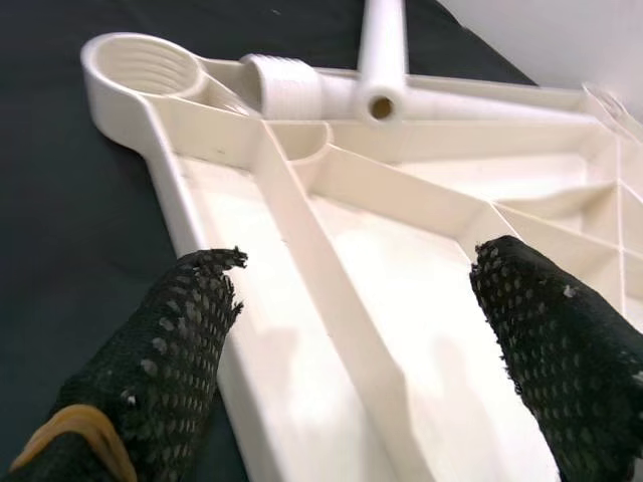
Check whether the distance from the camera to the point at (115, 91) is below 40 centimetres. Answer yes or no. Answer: Yes
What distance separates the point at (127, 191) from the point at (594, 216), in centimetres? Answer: The distance is about 29.6 centimetres.
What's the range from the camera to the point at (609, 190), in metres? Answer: Depth: 0.272 metres.
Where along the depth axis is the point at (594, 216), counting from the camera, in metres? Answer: The camera is 0.275 metres from the point at (594, 216).
